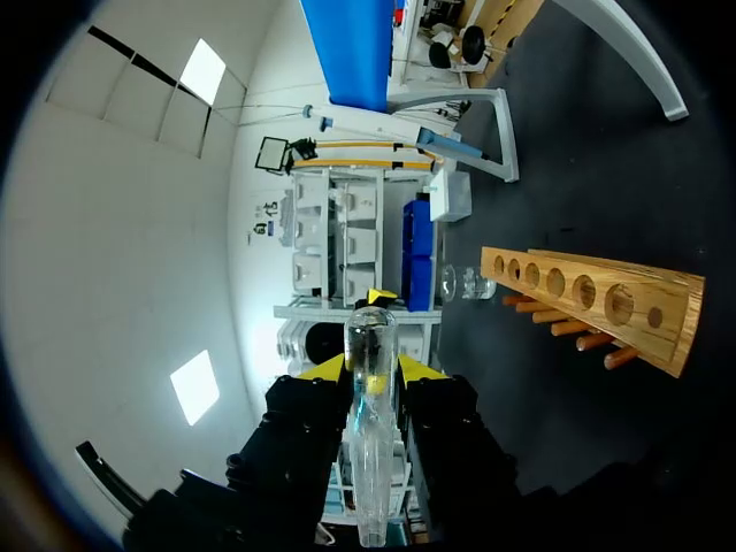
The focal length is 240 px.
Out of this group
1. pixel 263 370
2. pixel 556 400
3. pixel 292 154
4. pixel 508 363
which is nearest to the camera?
pixel 556 400

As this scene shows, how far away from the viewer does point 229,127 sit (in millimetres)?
2069

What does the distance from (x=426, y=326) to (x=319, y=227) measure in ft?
3.829

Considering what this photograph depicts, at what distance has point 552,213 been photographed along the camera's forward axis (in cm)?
22.7

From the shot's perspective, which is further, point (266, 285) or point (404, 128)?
point (266, 285)

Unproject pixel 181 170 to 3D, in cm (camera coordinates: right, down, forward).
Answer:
(-167.8, -85.4, 149.6)

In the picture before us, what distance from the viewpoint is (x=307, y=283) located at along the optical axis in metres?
1.872

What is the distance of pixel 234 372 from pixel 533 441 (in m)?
3.116

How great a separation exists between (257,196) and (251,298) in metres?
1.129

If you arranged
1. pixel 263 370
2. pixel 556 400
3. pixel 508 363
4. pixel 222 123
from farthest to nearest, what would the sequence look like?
pixel 263 370 > pixel 222 123 > pixel 508 363 > pixel 556 400

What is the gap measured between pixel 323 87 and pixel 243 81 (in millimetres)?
1109

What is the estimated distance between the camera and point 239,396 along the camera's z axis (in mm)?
2475

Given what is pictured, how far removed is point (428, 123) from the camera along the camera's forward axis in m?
2.165

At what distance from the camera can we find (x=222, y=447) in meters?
1.834

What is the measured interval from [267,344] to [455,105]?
3430 millimetres

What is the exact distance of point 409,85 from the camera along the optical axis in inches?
82.88

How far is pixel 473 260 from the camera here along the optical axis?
1.622 ft

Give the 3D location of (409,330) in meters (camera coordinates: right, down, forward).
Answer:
(0.320, 0.539, 2.047)

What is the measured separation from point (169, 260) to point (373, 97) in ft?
7.022

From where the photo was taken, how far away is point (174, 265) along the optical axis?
156.8 cm

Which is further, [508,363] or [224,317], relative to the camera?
[224,317]

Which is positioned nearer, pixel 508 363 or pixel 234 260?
pixel 508 363

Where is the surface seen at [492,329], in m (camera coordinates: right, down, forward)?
(0.214, 0.109, 0.388)
